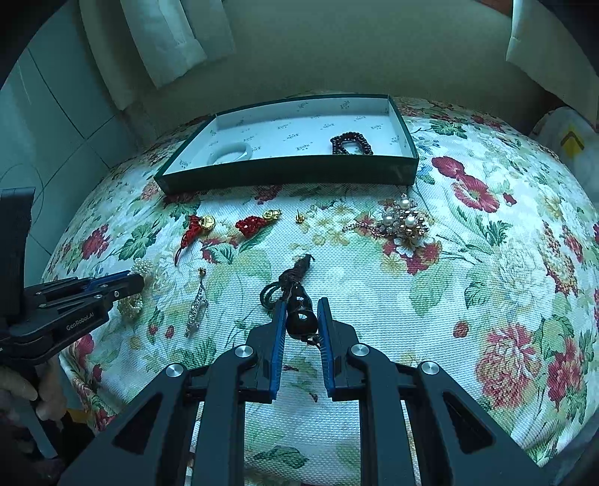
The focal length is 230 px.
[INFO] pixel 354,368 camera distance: 3 inches
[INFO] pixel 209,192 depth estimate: 10 inches
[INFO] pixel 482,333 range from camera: 5 inches
